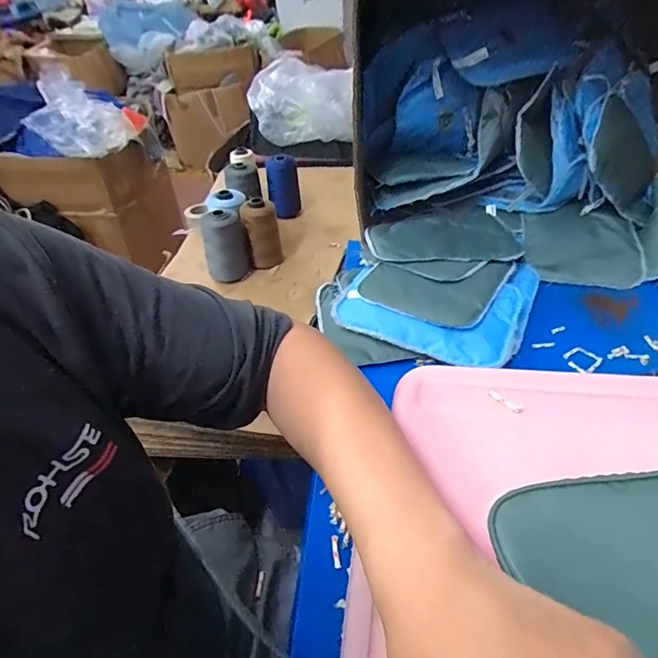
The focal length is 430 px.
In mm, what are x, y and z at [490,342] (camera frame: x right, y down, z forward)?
(202, 17, 541)

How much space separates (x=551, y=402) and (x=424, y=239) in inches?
15.10

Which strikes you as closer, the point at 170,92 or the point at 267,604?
the point at 267,604

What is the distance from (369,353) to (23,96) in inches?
63.20

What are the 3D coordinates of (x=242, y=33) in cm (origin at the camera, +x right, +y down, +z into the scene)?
(-40.4, -137.9, 201.6)

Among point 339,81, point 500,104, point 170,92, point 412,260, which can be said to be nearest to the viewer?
point 412,260

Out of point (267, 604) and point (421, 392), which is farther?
point (267, 604)

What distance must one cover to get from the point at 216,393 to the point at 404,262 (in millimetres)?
393

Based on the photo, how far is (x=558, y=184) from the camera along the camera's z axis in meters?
0.699

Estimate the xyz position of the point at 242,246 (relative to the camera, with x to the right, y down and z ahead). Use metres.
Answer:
(-0.148, -0.141, 0.736)

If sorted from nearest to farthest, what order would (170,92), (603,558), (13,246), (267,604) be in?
(13,246) < (603,558) < (267,604) < (170,92)

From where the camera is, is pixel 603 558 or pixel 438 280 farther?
pixel 438 280

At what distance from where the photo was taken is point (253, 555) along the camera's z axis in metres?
0.477

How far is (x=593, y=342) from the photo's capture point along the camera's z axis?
56.6 centimetres

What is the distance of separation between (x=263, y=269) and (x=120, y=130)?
1064 mm

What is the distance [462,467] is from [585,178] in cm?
62.1

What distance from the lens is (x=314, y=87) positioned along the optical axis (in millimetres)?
1130

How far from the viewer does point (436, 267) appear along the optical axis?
2.015ft

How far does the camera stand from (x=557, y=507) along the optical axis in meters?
0.271

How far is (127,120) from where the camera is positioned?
4.708ft

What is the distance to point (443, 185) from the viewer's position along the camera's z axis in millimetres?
710

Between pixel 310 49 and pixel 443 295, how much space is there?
2.061 m

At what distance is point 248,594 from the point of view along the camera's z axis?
45.5cm
